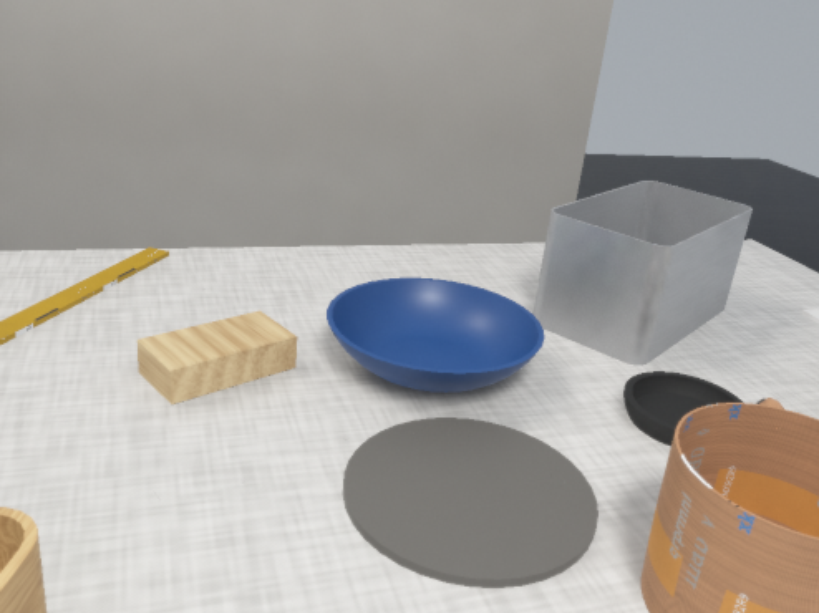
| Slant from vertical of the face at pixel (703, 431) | 0° |
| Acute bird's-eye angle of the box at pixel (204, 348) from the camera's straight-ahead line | 46° |
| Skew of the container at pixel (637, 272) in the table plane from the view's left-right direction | 49° |
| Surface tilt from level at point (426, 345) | 0° |
